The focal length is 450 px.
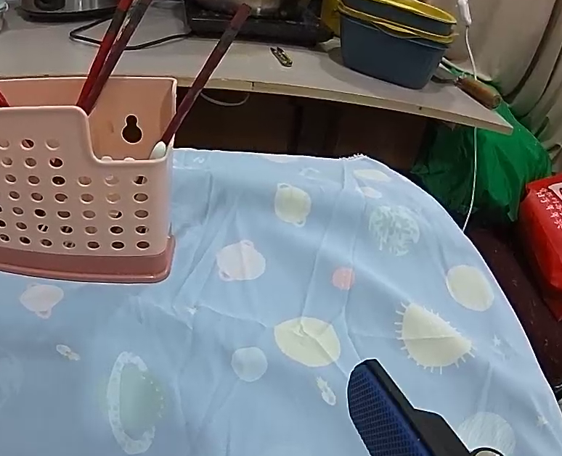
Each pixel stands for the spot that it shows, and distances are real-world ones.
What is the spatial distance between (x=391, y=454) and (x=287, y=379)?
214 millimetres

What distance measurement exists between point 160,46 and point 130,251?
520 mm

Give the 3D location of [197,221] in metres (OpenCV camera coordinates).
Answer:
(-0.076, -0.006, 0.407)

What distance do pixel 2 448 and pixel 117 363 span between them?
0.099 m

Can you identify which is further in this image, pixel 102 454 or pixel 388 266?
pixel 388 266

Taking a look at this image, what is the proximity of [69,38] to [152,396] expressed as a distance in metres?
0.713

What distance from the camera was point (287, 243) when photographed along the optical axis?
0.401 meters

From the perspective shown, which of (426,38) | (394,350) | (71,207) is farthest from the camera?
(426,38)

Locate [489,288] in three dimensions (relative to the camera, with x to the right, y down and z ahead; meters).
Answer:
(0.203, 0.054, 0.396)

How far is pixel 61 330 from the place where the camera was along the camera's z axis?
28.8 centimetres

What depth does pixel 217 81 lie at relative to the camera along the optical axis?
63.8 cm

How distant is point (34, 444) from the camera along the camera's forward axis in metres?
0.220

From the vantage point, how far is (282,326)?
33.0cm

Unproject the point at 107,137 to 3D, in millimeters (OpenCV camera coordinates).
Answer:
(-133, -72, 328)

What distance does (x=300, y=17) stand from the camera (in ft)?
2.777

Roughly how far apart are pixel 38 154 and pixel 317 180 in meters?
0.274

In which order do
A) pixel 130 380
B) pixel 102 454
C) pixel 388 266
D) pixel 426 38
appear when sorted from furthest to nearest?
pixel 426 38 > pixel 388 266 > pixel 130 380 > pixel 102 454

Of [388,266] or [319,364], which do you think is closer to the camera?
[319,364]

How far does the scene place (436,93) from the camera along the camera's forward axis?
0.797 meters

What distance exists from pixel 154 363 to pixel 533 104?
4.372ft

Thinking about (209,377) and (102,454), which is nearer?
(102,454)

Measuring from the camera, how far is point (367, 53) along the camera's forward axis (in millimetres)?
747

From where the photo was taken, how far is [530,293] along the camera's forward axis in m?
0.879
